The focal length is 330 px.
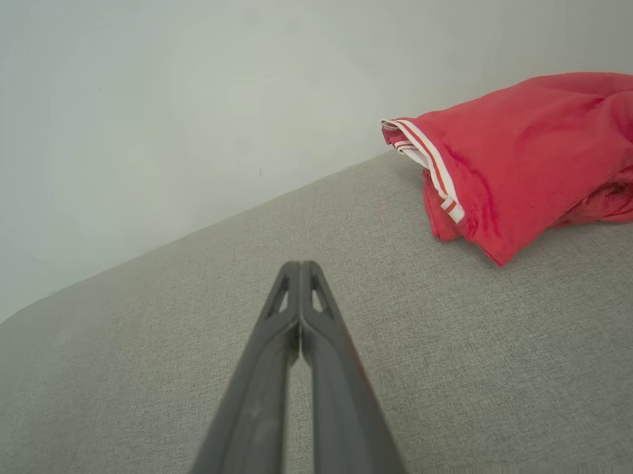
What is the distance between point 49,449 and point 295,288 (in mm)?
317

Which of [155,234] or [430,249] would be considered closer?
[430,249]

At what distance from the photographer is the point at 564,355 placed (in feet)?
0.550

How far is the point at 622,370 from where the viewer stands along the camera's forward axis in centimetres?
15.2

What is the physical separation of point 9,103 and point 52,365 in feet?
1.478

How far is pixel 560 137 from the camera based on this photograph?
21.6cm

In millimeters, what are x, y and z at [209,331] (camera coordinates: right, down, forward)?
(-94, 83, 282)

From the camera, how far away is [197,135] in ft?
1.812

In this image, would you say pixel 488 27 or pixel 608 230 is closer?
pixel 608 230

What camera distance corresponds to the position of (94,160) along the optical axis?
565mm

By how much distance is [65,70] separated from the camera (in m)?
0.483

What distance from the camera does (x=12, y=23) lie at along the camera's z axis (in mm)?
436

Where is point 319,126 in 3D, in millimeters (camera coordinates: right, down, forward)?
(5, -189, 553)

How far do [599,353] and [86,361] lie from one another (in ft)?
1.358

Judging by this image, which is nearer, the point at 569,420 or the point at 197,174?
the point at 569,420

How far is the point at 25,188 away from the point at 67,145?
0.138m

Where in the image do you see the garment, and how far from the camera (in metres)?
(550, 151), 0.209 metres

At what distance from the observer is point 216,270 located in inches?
13.82
